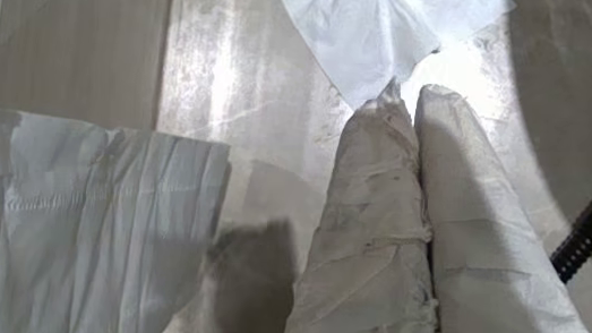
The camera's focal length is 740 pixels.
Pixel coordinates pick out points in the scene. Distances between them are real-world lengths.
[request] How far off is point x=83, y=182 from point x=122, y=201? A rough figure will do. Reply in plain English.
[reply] Around 4 centimeters, point to point.
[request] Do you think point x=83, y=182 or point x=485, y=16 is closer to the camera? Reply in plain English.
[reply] Point x=83, y=182 is the nearer one.
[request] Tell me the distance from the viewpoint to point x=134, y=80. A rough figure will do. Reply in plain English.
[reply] I'd say 58 centimeters.
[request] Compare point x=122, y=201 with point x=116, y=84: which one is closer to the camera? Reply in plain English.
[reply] point x=122, y=201
